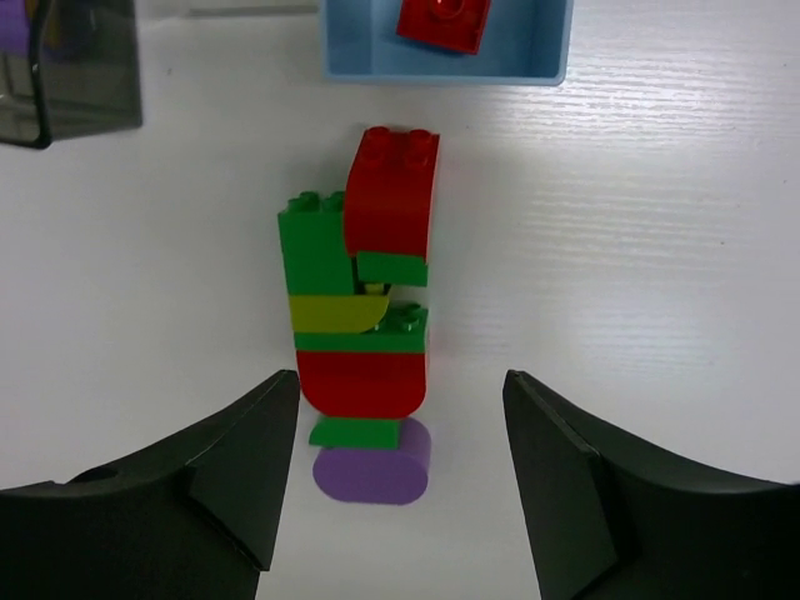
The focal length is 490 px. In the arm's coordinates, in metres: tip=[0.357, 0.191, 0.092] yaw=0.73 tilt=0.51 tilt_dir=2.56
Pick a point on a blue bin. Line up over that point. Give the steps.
Blue bin: at (526, 34)
Where the gripper would land: (431, 272)
Gap right in the image ≈ 0.039 m
Gap up in the image ≈ 0.106 m
Image right, in the arm's axes = (cos(yaw), sin(yaw)) = (cos(0.73), sin(0.73)) = (0.745, 0.667)
Image up, in the arm's axes = (-sin(yaw), cos(yaw)) = (-0.667, 0.745)
Move = gap right · image right + gap up · image up = 0.039 · (0.745, 0.667) + 0.106 · (-0.667, 0.745) = (-0.042, 0.105) m
Goal = tip + move = (0.357, 0.191) + (-0.042, 0.105) = (0.315, 0.296) m
Distance to move = √((-0.042)² + 0.105²) = 0.113 m
Lined up already (within 0.02 m)? 0.113 ≥ 0.02, so no
